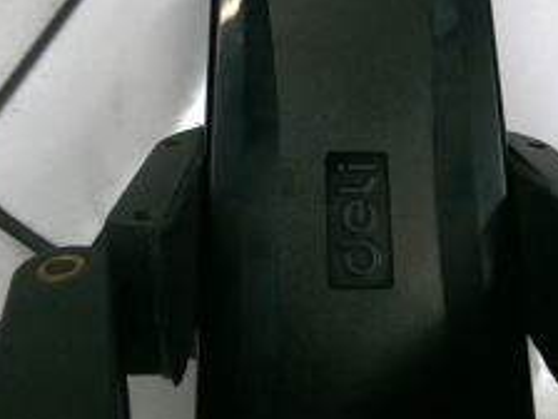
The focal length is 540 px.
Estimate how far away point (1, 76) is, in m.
0.132
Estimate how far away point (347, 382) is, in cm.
6.8
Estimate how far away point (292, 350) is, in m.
0.069
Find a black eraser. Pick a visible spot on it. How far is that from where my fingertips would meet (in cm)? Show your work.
Where the fingertips would meet: pixel (347, 170), depth ≈ 11.4 cm
Black eraser: pixel (352, 145), depth ≈ 7.7 cm
Ahead = object depth - fingertip depth = 7.7 - 11.4 = -3.7 cm
Right of the fingertips ≈ -0.2 cm
Down from the fingertips ≈ -0.6 cm
Distance = √(ahead² + right² + down²) = √((-3.7)² + (-0.2)² + (-0.6)²) = 3.8 cm
